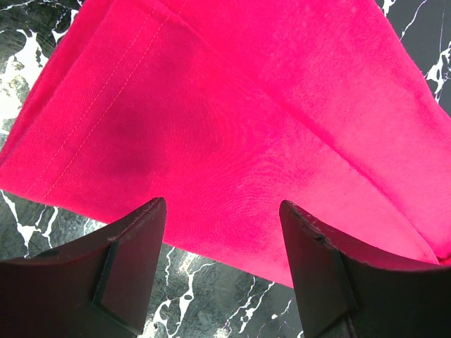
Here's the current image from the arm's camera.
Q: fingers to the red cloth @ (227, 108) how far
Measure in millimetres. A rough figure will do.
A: roughly 60 mm
